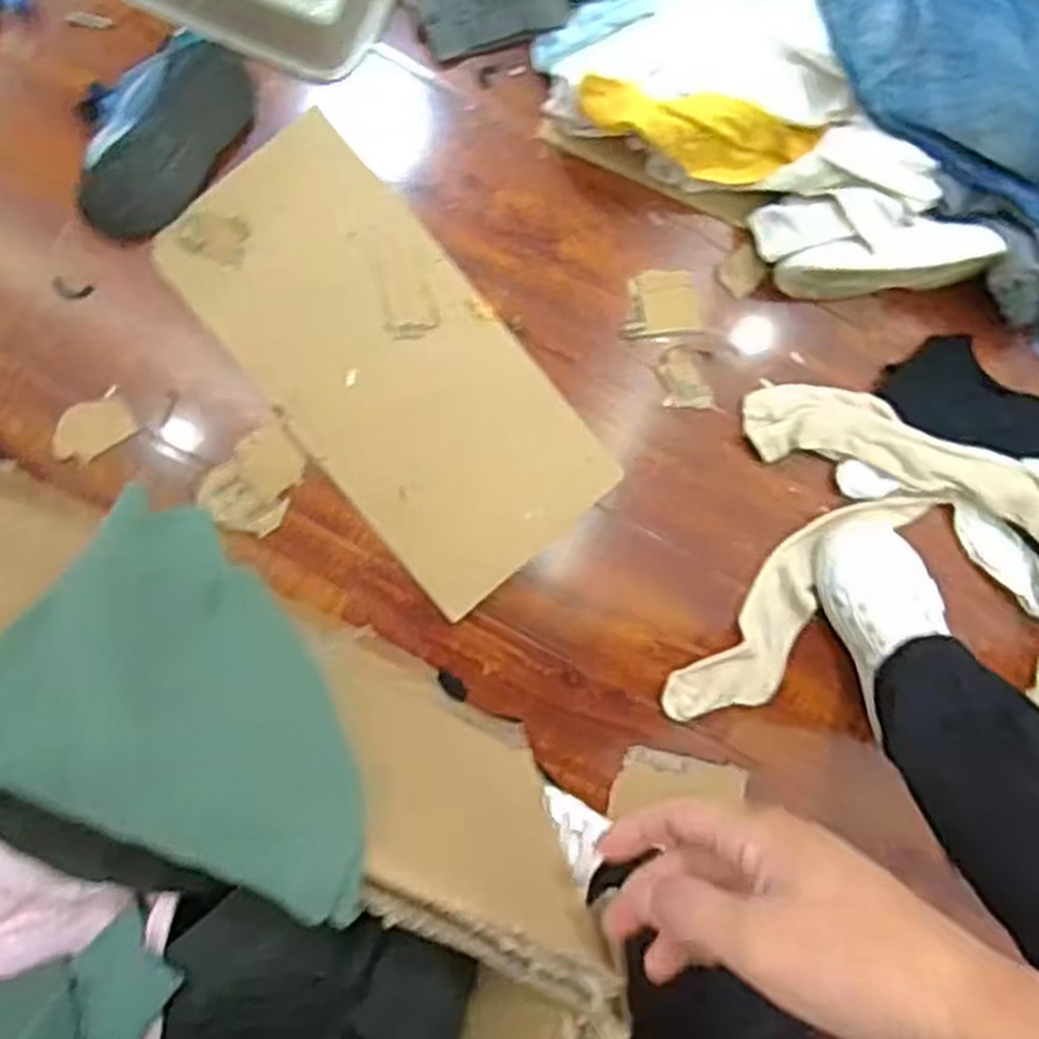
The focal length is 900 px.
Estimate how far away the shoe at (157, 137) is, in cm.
82.6
